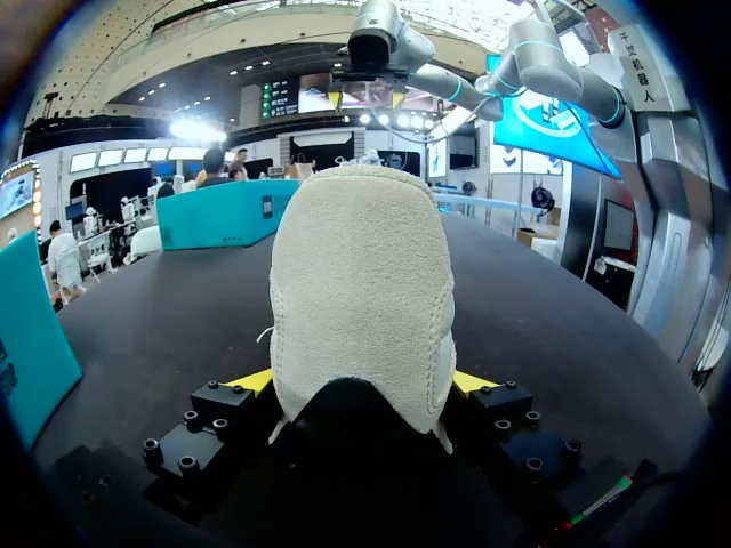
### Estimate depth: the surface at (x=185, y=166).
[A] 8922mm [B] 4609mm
[B] 4609mm

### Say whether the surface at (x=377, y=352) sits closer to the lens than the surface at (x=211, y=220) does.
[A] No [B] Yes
[B] Yes

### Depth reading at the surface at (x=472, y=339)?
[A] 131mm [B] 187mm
[B] 187mm

